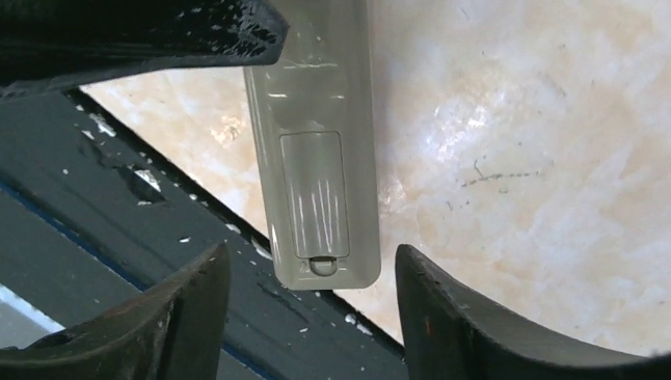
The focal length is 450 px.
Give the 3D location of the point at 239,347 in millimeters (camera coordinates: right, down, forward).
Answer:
(-53, 86, 244)

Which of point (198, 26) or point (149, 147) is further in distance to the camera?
point (149, 147)

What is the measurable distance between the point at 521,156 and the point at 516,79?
1.30 inches

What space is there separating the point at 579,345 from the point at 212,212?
173mm

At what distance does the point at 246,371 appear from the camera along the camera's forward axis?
0.803ft

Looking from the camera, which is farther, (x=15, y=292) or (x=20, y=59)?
(x=15, y=292)

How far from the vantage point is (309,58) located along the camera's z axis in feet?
0.539

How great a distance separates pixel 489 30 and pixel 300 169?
0.091 meters

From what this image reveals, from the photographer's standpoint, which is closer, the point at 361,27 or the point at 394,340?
the point at 361,27

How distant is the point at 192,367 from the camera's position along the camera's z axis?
10.0 cm

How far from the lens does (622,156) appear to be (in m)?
0.189

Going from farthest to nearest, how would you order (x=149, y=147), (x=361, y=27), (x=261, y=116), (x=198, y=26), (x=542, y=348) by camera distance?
(x=149, y=147), (x=261, y=116), (x=361, y=27), (x=198, y=26), (x=542, y=348)

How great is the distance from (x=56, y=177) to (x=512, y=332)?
214 mm

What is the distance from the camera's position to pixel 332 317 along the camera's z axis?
0.764ft

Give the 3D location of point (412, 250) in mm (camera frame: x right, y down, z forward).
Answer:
(23, 18, 134)

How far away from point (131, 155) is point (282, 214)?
0.078 metres

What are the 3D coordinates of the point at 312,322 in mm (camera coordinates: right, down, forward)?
(-12, 69, 235)

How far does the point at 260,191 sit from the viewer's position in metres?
0.209

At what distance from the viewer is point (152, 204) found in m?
0.214

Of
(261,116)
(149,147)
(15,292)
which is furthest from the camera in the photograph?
(15,292)

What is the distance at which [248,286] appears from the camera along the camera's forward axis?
0.750 feet

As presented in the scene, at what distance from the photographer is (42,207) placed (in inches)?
8.60

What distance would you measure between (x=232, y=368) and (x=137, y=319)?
17.8cm
